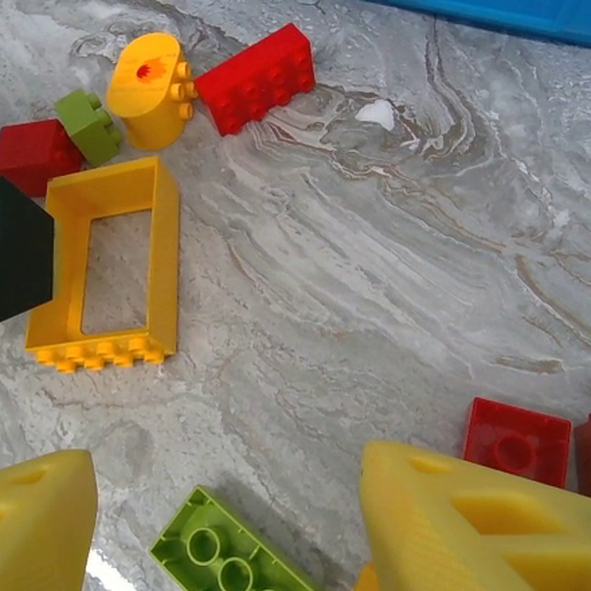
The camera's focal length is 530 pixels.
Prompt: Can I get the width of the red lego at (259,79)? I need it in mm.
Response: 33

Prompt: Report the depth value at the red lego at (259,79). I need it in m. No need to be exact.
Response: 0.28

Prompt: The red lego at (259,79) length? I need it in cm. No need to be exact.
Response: 6

